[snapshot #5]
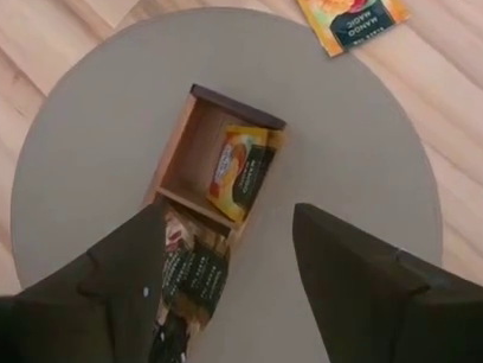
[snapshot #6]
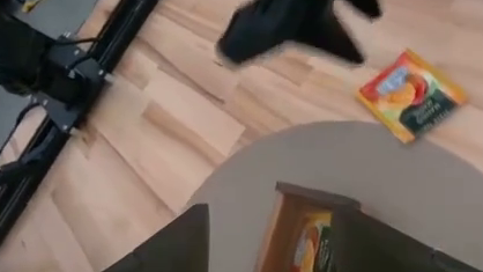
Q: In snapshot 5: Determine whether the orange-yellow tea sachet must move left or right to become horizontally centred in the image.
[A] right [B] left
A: B
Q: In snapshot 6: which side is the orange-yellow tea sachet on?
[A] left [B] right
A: B
